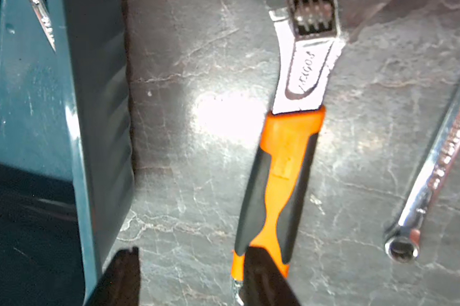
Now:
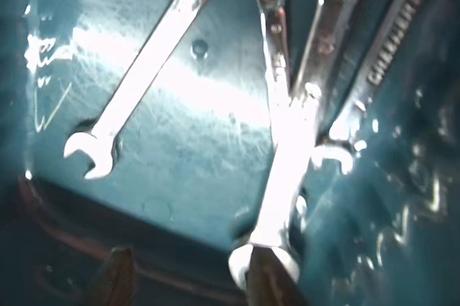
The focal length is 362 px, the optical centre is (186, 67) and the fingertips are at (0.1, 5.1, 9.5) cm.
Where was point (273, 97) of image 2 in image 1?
[55, 49]
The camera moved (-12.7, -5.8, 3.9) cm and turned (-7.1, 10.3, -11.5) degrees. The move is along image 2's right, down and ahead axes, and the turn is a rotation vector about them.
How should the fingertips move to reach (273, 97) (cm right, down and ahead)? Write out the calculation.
Same point in image 1: (55, 49)
Lens distortion: small
Without the rotation = (55, 49) rotated by (7.1, -10.3, 11.5) degrees = (-16, -36)
Parallax in x = -16 - 273 = -289 px
Pixels from centre = -16 - 186 = -202 px
Depth = (focal length · move right - pixels from centre · move ahead) / parallax = (362 · (-12.7) - (-202) · 3.9) / (-289) = (-4597.4 - (-787.8)) / (-289) = -3809.6 / (-289) = 13.2 cm
Right of the camera = (x - centre x) · depth / focal length = (273 - 186) · 13.2 / 362 = 3.2 cm
Down from the camera = (y - centre y) · depth / focal length = (97 - 67) · 13.2 / 362 = 1.1 cm
Offset = (right, down, depth) - fingertips = (3.2, 1.1, 13.2) - (0.1, 5.1, 9.5) = (3.1, -4.0, 3.7) cm
Would closing now pinch that exact spot? no
